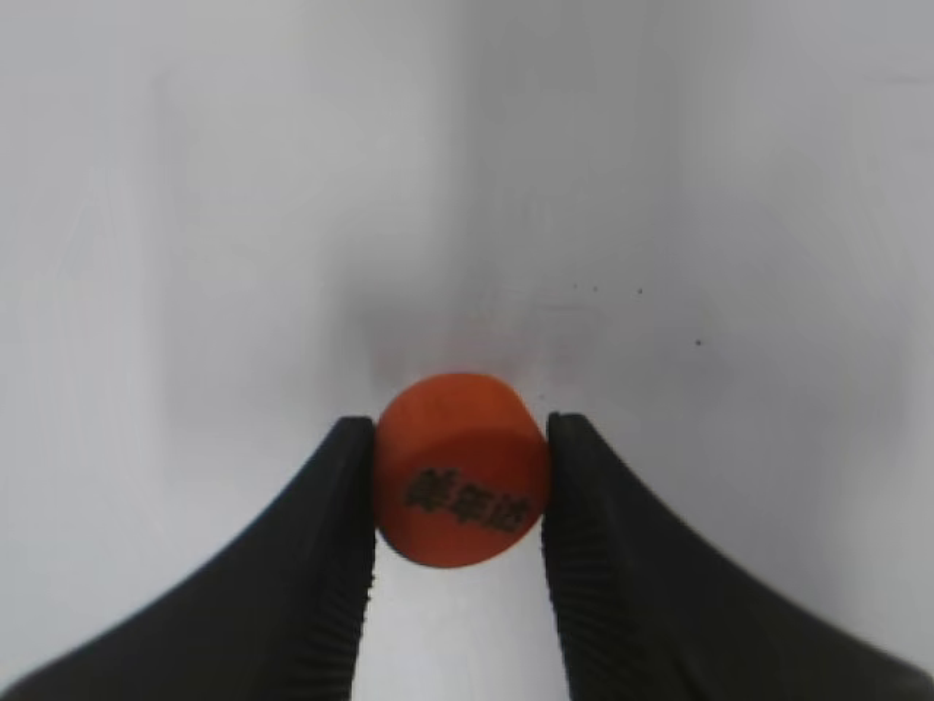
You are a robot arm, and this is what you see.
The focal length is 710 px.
The small orange cap width? (Unit: centimeters) A rough figure will do.

Around 3 cm across.

